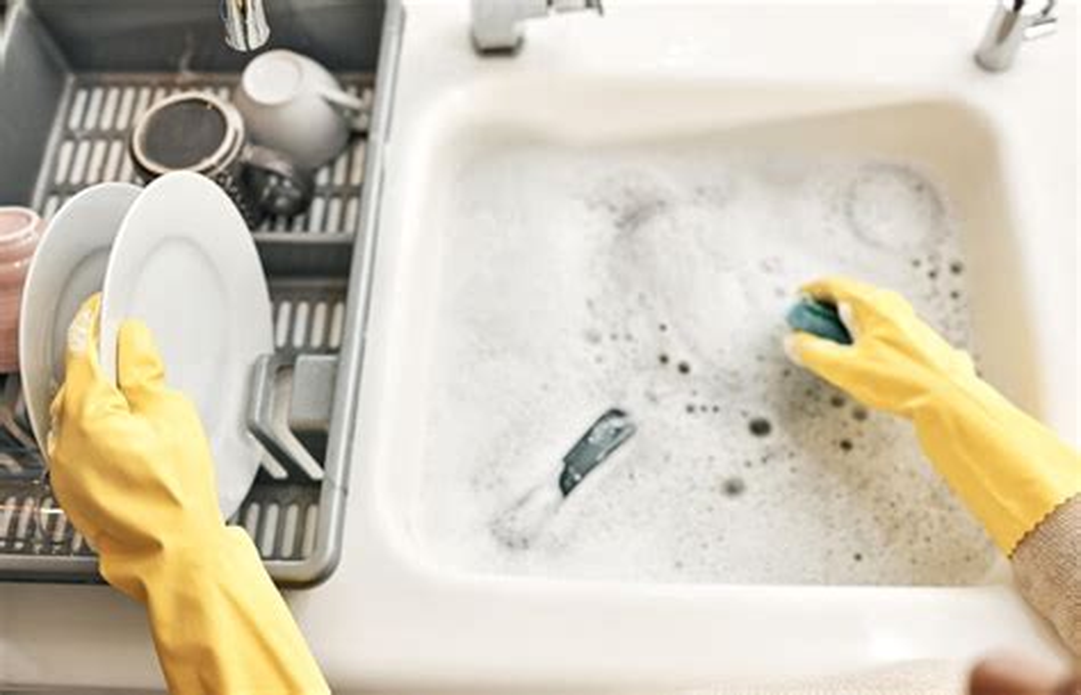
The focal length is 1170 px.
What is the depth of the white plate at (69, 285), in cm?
84.4
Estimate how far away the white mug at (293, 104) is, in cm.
108.5
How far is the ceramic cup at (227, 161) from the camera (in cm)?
104.6
